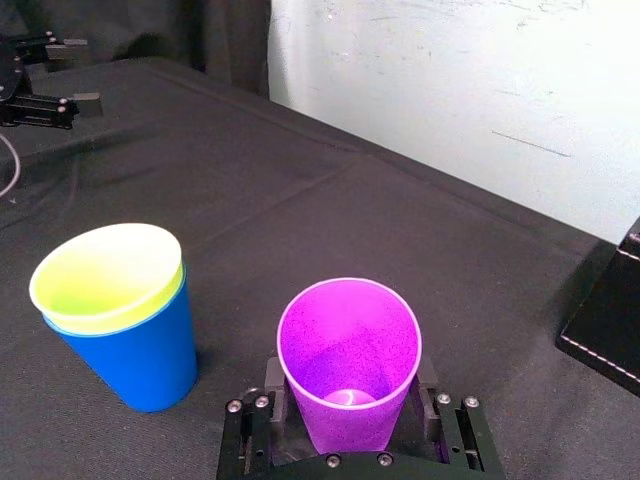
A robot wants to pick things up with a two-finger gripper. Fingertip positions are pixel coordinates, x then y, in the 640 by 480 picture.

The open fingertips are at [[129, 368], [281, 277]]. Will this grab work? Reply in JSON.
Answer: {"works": false, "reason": "finger_hits_object"}

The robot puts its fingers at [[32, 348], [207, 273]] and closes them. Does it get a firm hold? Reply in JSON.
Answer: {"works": true}

